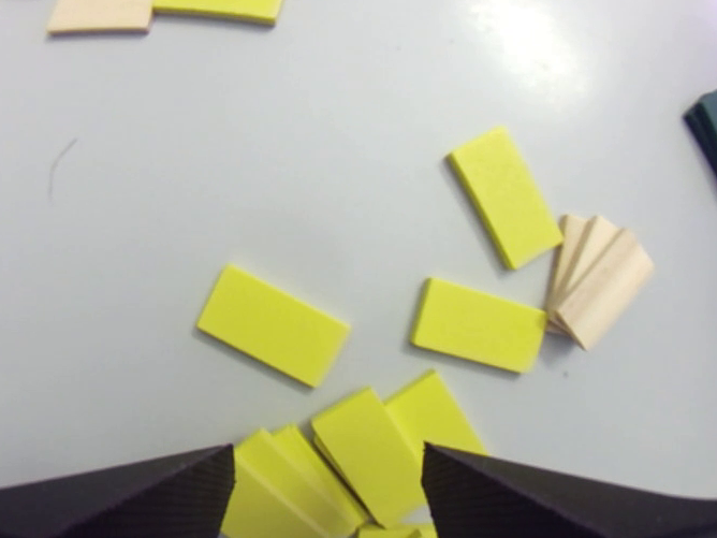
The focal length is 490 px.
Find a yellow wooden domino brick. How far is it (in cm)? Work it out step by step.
Position in the image: (257, 317)
Edge pixels: (212, 295), (334, 358)
Span in pixels = √((334 - 212)² + (358 - 295)²) = 137 px
Real span ≈ 4.1 cm
Distance = focal length · real span / span in pixels = 490 · 4.1 / 137 = 14.7 cm
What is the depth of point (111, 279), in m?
0.14
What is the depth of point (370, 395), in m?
0.14
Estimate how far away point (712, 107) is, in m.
0.13
